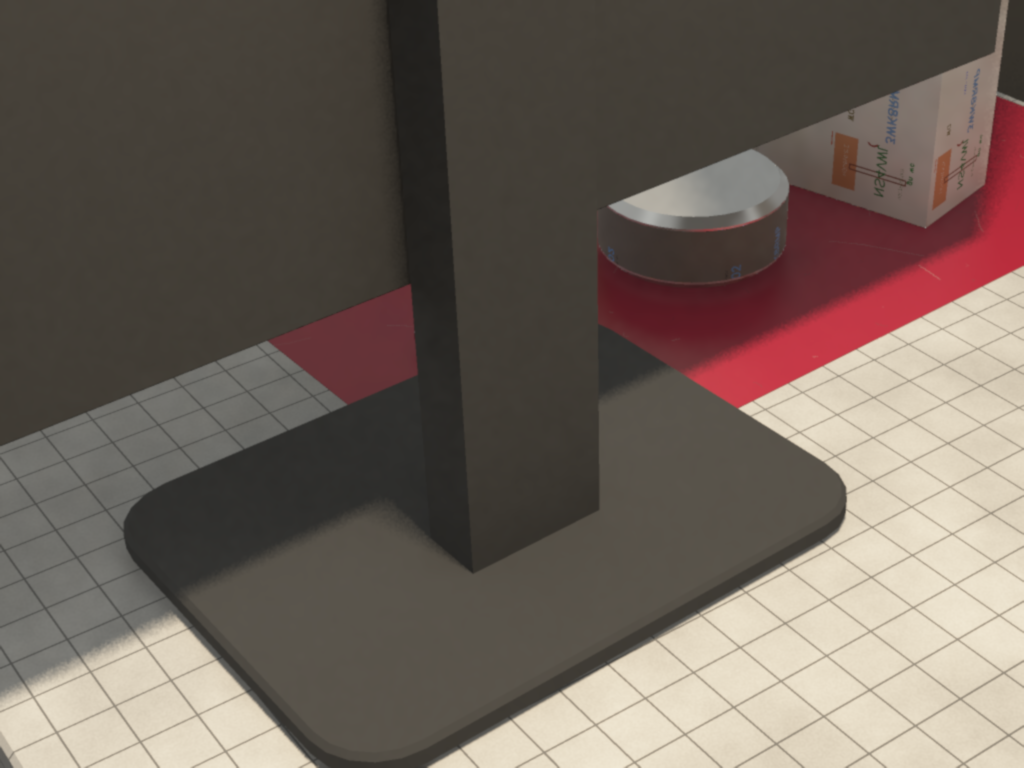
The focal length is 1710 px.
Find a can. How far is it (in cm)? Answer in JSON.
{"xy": [701, 225], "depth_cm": 72.5}
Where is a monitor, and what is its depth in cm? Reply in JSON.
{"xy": [468, 196], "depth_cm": 49.9}
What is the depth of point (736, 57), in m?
0.582
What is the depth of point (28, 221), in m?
0.445
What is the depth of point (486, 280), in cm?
51.8
